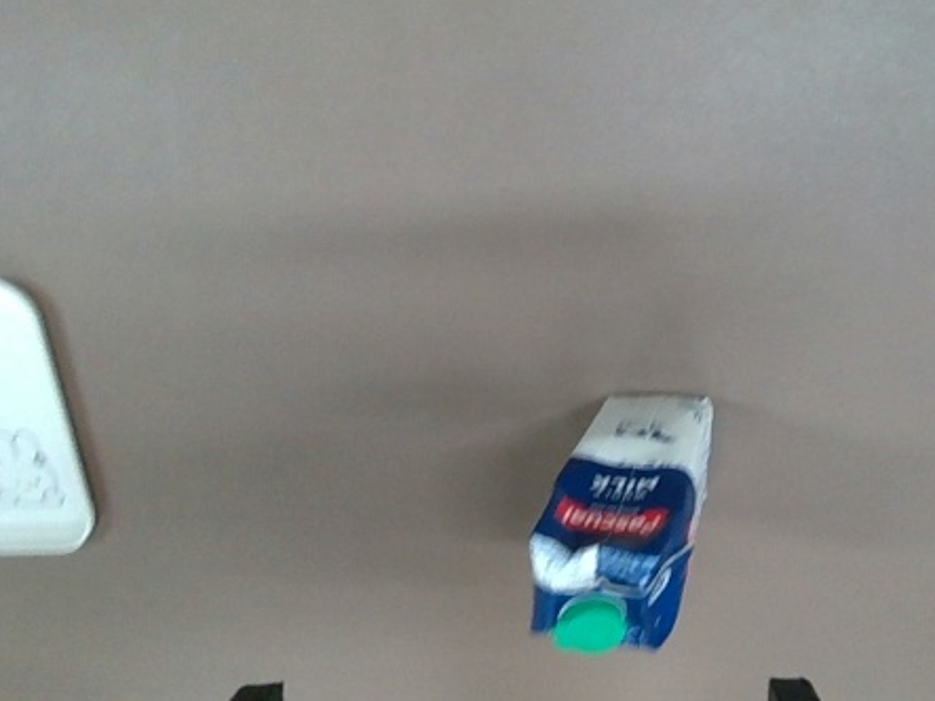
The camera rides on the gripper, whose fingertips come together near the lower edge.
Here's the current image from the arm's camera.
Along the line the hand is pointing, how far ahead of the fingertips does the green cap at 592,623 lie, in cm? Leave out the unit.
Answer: 19.9
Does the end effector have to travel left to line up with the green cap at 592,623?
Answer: No
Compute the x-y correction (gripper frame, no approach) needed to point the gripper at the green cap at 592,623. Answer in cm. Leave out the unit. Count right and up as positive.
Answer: (1.7, -6.7)
